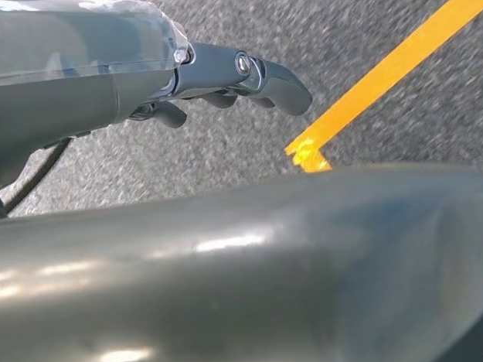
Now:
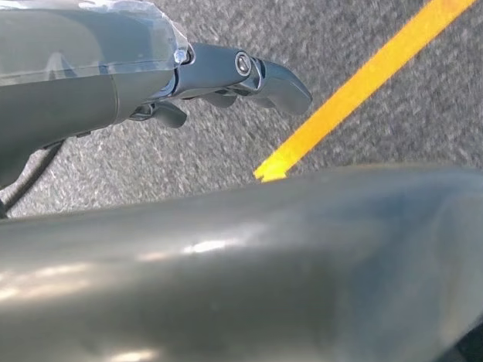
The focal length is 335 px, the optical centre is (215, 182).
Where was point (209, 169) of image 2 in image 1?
[237, 145]
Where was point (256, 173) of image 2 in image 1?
[288, 149]
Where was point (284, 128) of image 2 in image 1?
[320, 102]
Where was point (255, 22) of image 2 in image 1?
out of view
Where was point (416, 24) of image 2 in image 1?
out of view
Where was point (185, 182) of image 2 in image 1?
[212, 158]
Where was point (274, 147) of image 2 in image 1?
[309, 122]
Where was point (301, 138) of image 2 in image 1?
[338, 112]
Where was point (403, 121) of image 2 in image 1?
[455, 93]
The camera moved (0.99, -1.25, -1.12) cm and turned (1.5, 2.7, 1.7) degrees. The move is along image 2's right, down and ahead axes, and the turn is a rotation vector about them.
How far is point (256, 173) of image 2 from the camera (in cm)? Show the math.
Match in image 1: (288, 149)
Lens distortion: small
Without the rotation = (288, 149) rotated by (-1.5, -2.7, -1.7) degrees = (271, 156)
Parallax in y = 156 - 173 = -17 px
Pixels from centre = 156 - 182 = -26 px
Depth = (focal length * move down - pixels from centre * move ahead) / parallax = (335 * (-1.25) - (-26) * (-1.12)) / (-17) = (-418.75 - 29.12) / (-17) = -447.87 / (-17) = 26.3 cm
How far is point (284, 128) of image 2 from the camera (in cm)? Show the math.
Match in image 1: (320, 102)
Lens distortion: small
Without the rotation = (320, 102) rotated by (-1.5, -2.7, -1.7) degrees = (300, 109)
Parallax in y = 109 - 128 = -19 px
Pixels from centre = 109 - 182 = -73 px
Depth = (focal length * move down - pixels from centre * move ahead) / parallax = (335 * (-1.25) - (-73) * (-1.12)) / (-19) = (-418.75 - 81.76) / (-19) = -500.51 / (-19) = 26.3 cm
